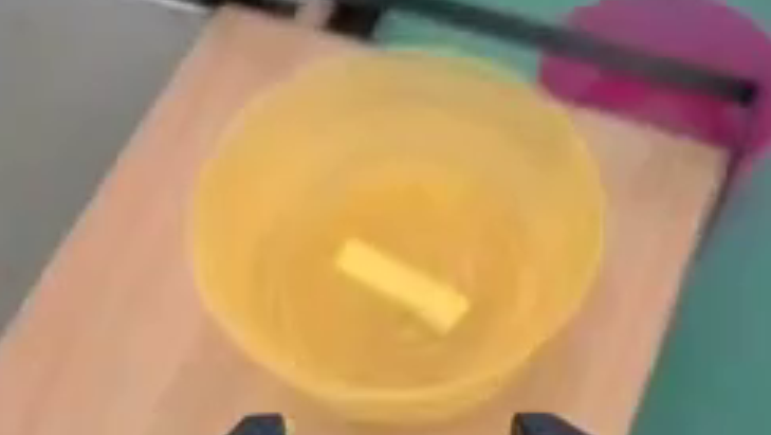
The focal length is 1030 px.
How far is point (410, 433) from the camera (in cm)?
30.6
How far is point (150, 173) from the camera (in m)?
0.364
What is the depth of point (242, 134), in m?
0.317
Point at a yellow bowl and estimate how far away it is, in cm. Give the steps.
Position in the image: (391, 373)
Opposite edges: (261, 97), (531, 352)
Size in the image = sqrt((531 - 261)^2 + (352 - 97)^2) = 371 px
Actual size ≈ 11.4 cm
Distance from the camera = focal length * actual size / size in the image = 1030 * 11.4 / 371 = 31.6 cm
